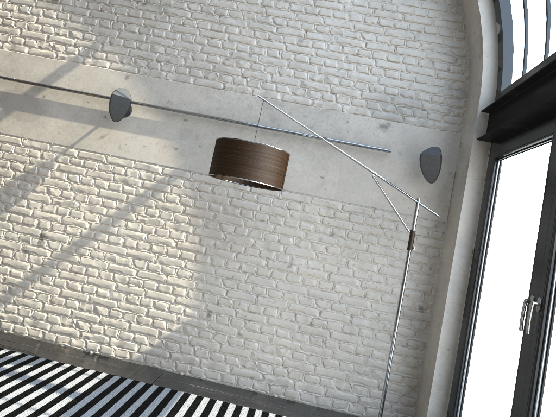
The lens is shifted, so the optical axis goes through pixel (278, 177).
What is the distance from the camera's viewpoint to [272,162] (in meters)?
3.33

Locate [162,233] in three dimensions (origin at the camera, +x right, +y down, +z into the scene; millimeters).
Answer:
(-1022, 500, 4257)

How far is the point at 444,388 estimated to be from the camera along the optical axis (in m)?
3.65

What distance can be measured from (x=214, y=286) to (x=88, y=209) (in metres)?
1.34

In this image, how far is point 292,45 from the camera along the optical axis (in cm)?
439

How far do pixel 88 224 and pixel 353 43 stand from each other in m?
2.89

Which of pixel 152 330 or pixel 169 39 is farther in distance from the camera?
pixel 169 39

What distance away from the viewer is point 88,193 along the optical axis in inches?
171

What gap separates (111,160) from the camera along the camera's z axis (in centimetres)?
436

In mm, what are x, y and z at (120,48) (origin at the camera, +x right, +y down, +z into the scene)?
(-1466, -1205, 4482)

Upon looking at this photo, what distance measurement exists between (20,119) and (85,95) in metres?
0.64

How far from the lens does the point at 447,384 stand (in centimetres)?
365

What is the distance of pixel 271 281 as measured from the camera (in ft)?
13.6

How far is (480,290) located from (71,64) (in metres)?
4.03

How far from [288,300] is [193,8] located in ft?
9.18

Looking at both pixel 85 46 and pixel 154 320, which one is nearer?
pixel 154 320

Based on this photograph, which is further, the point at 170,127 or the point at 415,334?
the point at 170,127

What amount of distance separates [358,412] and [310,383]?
0.45 meters

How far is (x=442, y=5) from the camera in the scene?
171 inches

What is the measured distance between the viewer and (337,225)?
4170mm

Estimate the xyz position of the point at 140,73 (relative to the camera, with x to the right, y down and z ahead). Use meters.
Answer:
(-1.27, -0.96, 4.45)
